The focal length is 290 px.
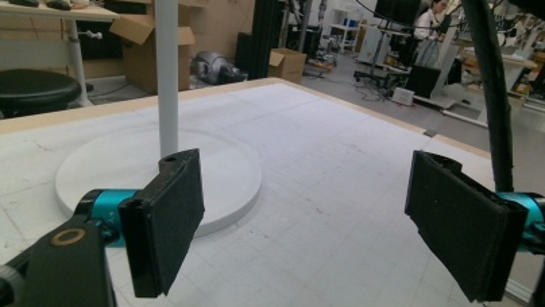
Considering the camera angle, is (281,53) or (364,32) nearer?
(281,53)

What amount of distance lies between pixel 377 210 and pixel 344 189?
0.05 metres

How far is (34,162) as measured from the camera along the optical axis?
319 mm

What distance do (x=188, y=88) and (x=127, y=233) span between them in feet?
8.06

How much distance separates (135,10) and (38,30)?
0.78m

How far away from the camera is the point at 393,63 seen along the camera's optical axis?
3.91 m

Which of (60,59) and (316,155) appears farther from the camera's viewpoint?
(60,59)

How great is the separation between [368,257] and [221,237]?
5.34 inches

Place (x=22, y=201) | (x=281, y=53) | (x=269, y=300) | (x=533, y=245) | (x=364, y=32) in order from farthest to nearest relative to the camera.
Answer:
(x=364, y=32)
(x=281, y=53)
(x=22, y=201)
(x=269, y=300)
(x=533, y=245)

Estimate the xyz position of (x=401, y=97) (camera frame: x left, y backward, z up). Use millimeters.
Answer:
(-1444, -3251, 627)

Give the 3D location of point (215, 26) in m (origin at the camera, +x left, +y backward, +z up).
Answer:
(0.602, -3.081, 1.342)

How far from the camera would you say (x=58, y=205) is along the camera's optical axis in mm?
268

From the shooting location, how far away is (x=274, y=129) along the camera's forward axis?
1.602 ft

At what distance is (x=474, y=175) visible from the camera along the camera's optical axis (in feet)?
1.51

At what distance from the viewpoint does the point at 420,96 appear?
11.094 feet

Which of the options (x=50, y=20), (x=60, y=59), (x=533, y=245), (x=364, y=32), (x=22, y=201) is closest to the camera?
(x=533, y=245)

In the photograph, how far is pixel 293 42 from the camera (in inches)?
146.67

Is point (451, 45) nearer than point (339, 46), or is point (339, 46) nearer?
point (451, 45)

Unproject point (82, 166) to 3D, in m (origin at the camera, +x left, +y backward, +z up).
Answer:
(0.198, -0.307, -0.013)

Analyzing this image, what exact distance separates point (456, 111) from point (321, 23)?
1962 mm

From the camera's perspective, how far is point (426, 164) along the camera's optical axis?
92 millimetres

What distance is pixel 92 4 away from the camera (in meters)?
1.58

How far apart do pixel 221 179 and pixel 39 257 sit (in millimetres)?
270
